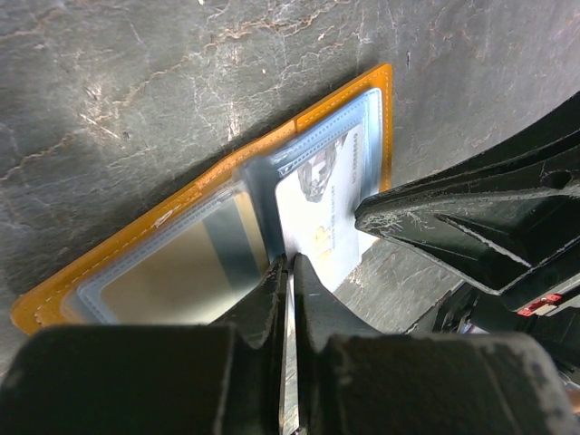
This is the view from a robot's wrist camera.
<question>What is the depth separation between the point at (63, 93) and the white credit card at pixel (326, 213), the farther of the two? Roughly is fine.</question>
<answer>7 cm</answer>
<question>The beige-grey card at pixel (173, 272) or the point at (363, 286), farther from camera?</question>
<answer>the point at (363, 286)</answer>
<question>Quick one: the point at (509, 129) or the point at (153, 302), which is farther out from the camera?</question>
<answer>the point at (509, 129)</answer>
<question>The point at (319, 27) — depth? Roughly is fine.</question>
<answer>13 cm</answer>
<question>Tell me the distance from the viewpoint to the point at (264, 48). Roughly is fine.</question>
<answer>12 cm</answer>
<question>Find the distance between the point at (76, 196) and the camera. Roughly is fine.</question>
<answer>9 cm</answer>
